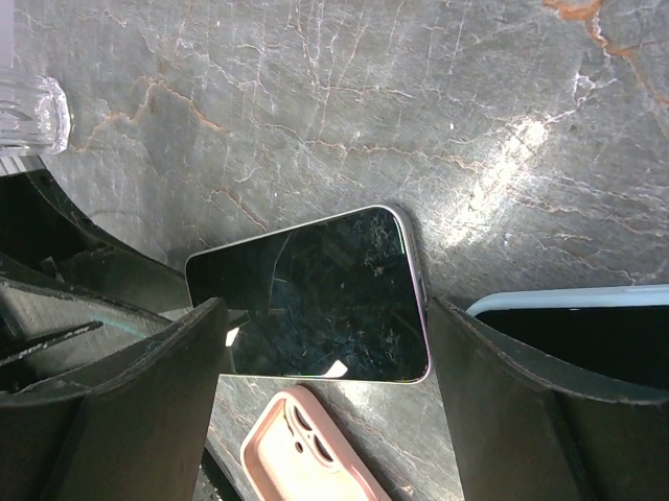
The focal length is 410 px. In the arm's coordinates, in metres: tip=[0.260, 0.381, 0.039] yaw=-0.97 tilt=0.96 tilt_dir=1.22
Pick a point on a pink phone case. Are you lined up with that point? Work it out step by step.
Pink phone case: pixel (298, 458)
Going straight down, the gripper lands at: (360, 297)
Gap right in the image ≈ -0.045 m
Gap up in the image ≈ -0.095 m
Image right, in the arm's axes = (cos(yaw), sin(yaw)) = (cos(-0.97), sin(-0.97)) = (0.565, -0.825)
Image up, in the arm's axes = (-sin(yaw), cos(yaw)) = (0.825, 0.565)
Move = gap right × image right + gap up × image up = -0.045 × (0.565, -0.825) + (-0.095) × (0.825, 0.565) = (-0.104, -0.017) m
Target = tip + move = (0.260, 0.381) + (-0.104, -0.017) = (0.156, 0.364) m
Distance to move = √((-0.104)² + (-0.017)²) = 0.105 m
Lined up (within 0.02 m)? 0.105 ≥ 0.02, so no
